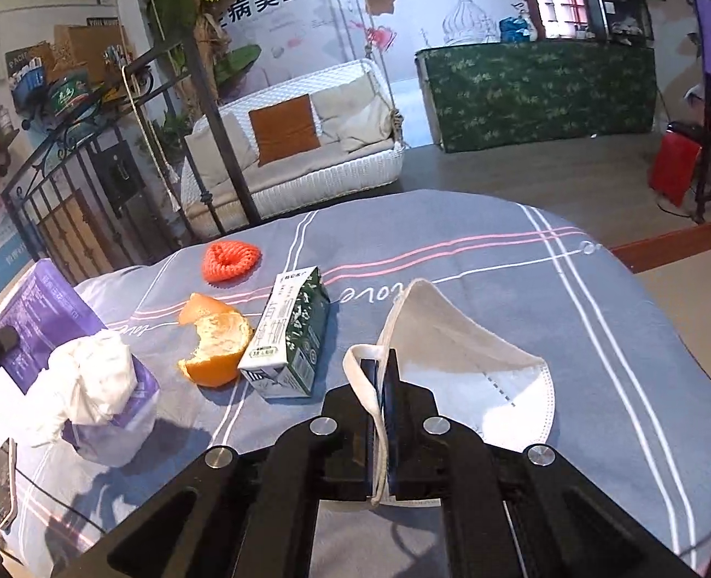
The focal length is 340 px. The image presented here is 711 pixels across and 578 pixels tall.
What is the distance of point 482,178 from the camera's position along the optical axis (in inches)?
63.99

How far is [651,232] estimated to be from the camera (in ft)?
2.981

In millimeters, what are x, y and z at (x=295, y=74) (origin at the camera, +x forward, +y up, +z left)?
(2130, 1601, 478)

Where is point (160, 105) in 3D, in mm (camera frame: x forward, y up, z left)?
(1991, 1385, 1535)

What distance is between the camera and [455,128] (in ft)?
6.396

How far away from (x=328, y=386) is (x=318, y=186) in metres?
1.212

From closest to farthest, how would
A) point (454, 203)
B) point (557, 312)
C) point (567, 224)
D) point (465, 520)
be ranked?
point (465, 520) < point (557, 312) < point (567, 224) < point (454, 203)

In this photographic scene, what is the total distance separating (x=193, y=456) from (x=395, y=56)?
8.501 feet

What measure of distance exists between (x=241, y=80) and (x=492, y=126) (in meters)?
1.899

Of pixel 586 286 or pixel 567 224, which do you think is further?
pixel 567 224

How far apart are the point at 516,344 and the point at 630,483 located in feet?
0.442

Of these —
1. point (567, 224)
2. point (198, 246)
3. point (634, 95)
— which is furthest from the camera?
point (634, 95)

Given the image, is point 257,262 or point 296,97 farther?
point 296,97

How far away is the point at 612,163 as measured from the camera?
1405mm

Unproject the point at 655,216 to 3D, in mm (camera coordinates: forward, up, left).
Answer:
(958, 293, -1239)

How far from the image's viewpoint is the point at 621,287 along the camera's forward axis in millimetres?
222

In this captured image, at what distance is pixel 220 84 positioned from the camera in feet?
6.750

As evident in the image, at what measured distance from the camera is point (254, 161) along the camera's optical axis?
5.809 ft

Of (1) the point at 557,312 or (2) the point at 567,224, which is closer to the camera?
(1) the point at 557,312

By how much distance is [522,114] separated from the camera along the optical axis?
5.878ft

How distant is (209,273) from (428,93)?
2084 mm

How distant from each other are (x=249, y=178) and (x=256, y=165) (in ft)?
0.694

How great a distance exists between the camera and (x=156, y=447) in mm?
241
